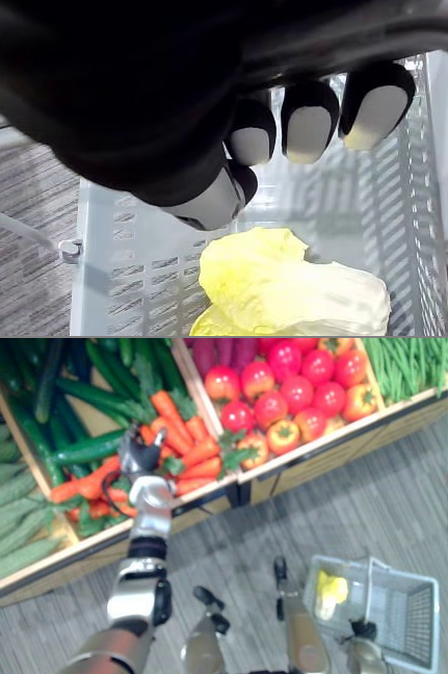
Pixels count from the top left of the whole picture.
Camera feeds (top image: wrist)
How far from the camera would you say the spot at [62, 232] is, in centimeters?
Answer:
About 60cm
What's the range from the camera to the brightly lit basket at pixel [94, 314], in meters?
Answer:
About 0.23m
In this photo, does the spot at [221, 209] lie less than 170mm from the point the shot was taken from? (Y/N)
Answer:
Y
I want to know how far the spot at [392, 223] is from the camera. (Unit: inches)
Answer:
About 13in
